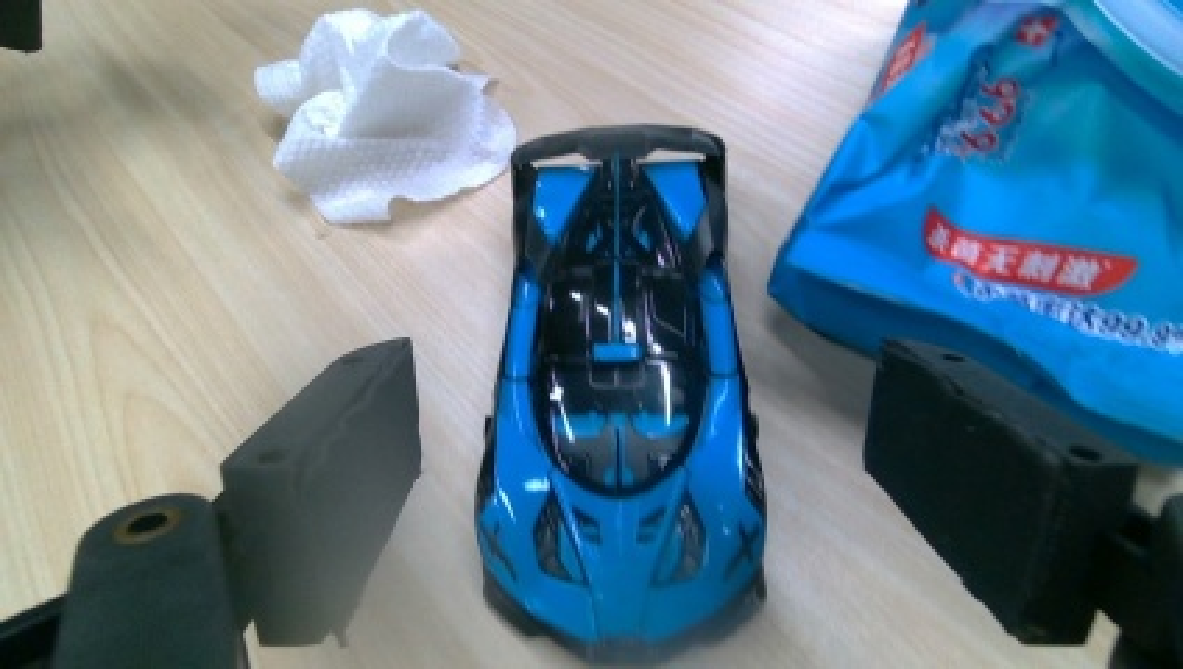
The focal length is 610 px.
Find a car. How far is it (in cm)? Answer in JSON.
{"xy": [623, 508], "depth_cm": 13.8}
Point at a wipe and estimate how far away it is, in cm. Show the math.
Position in the image: (400, 132)
Edges: (280, 146), (468, 75)
Apparent size = √((468 − 280)² + (146 − 75)²) = 201 px
Actual size ≈ 7.6 cm
Distance from the camera = focal length × actual size / apparent size = 610 × 7.6 / 201 = 23.1 cm
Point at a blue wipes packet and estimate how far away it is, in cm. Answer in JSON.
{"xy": [983, 243], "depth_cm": 15.3}
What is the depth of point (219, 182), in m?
0.251
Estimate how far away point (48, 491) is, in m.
0.178
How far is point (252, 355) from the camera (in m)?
0.200
